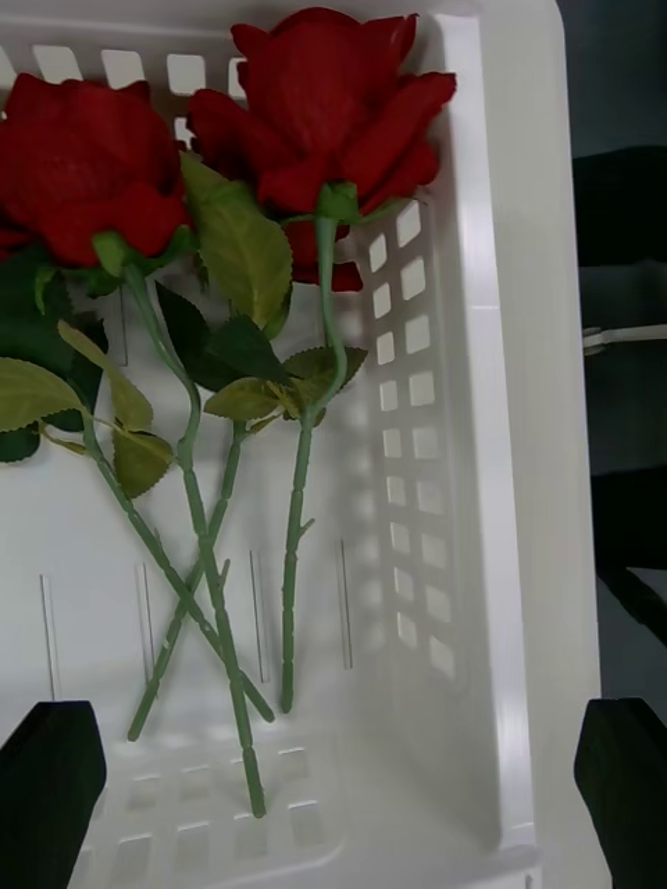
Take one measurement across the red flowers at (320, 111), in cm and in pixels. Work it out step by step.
True size ≈ 9.9 cm
Edge pixels: (189, 119), (446, 105)
Apparent size = √((446 − 189)² + (119 − 105)²) = 257 px
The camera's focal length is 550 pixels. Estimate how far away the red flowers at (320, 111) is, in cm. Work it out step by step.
Depth = focal length × true size / apparent size = 550 × 9.9 / 257 = 21.2 cm
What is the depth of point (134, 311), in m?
0.282
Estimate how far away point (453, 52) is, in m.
0.206
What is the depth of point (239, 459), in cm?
29.2
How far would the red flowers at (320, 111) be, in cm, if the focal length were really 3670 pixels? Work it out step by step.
Depth = focal length × true size / apparent size = 3670 × 9.9 / 257 = 141.4 cm
